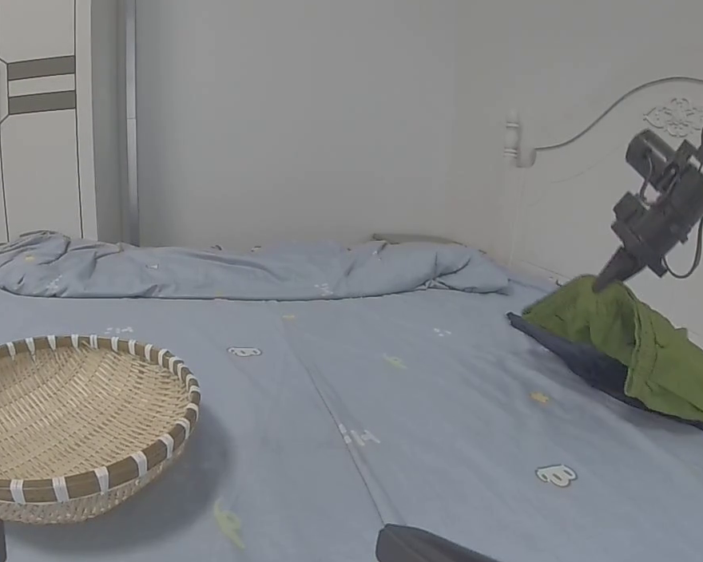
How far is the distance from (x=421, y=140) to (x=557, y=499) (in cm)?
192.4

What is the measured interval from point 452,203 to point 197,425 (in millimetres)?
1961

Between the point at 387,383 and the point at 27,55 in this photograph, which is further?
the point at 27,55

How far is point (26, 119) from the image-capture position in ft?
3.35

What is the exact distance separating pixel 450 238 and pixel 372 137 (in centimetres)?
63.4

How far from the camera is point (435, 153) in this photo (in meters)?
2.14

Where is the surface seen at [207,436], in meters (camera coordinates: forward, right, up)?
(0.399, -0.144, -0.164)

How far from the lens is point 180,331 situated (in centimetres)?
65.6

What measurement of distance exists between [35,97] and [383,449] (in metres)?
1.41

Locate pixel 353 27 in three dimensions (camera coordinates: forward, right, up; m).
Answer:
(1.834, 0.078, 1.164)

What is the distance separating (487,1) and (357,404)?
1.91m

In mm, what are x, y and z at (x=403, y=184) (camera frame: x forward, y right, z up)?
(2116, 264, 473)

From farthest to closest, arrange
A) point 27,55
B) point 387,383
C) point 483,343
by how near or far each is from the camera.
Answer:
point 27,55, point 483,343, point 387,383

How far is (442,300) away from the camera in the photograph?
1.07m

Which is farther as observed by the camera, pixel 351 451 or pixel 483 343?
pixel 483 343

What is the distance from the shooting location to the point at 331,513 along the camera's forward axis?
0.33 m

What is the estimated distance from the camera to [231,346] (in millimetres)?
627

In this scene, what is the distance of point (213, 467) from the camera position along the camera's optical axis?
0.35 m

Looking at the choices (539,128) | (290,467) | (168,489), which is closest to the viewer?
(168,489)

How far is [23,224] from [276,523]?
4.475ft

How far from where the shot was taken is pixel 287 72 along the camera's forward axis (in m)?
1.79

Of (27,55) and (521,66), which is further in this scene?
(521,66)

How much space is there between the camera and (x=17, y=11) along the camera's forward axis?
923 millimetres
